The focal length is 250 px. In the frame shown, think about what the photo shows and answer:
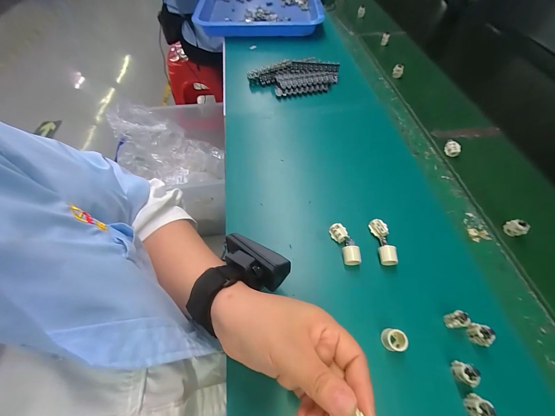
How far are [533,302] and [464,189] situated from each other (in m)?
0.163

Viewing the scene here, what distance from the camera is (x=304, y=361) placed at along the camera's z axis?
16.8cm

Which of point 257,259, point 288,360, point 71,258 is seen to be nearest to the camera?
point 71,258

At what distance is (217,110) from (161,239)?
2.916ft

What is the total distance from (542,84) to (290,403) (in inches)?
40.68

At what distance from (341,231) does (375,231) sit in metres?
0.044

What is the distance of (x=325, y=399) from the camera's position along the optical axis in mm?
156

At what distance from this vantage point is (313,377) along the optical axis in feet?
0.534

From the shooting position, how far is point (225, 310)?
0.648 ft

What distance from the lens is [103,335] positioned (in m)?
0.142

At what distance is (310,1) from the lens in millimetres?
753

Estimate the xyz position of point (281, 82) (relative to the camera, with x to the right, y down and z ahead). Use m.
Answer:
(0.008, -0.253, 0.496)

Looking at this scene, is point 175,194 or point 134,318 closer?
point 134,318

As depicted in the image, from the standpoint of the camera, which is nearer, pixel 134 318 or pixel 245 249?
pixel 134 318

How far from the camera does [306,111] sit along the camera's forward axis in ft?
1.598

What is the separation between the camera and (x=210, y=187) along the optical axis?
82.8 centimetres

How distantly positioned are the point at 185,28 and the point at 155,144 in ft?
1.873

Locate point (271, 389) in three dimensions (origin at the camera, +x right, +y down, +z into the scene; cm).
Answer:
(-0.8, 26.1, 35.2)

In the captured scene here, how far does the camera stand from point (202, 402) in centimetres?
23.1

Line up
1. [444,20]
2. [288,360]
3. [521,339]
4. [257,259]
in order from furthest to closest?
1. [444,20]
2. [521,339]
3. [257,259]
4. [288,360]

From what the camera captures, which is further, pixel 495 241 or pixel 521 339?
pixel 495 241

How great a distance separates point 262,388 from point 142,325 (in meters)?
0.273

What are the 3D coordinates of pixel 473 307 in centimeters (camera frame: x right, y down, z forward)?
(22.2, 11.3, 27.9)
